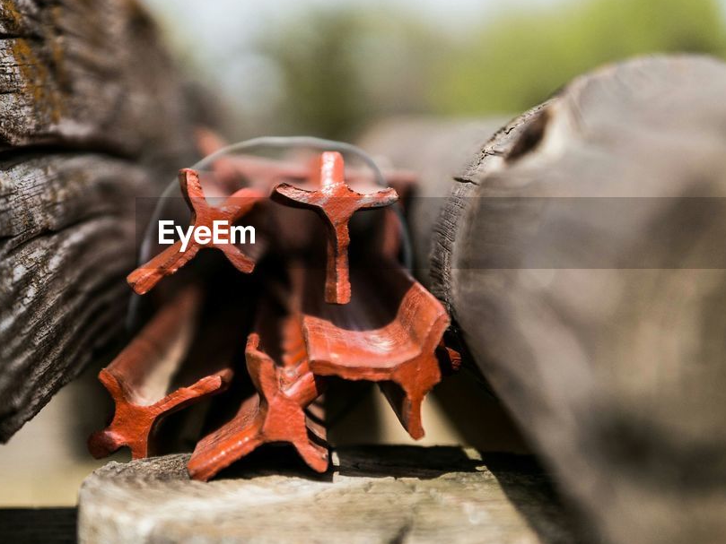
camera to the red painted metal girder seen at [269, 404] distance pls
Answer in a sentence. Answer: In camera coordinates, the red painted metal girder seen at [269, 404] has a depth of 0.267 metres.
